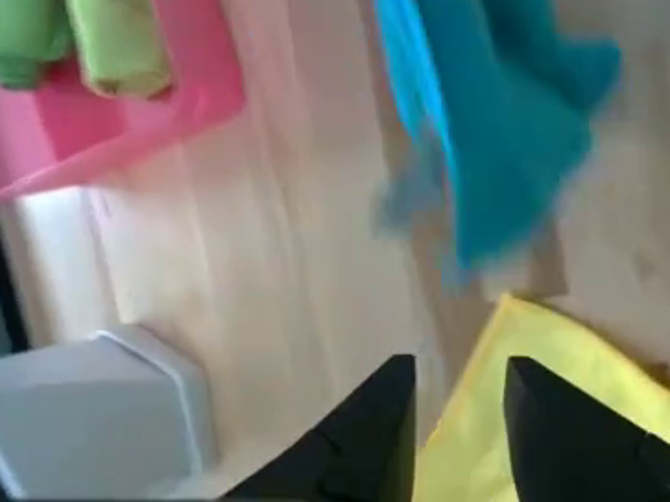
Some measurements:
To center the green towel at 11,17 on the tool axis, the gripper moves 24.9 cm left and 8.3 cm up.
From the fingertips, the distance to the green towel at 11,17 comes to 38.6 cm.
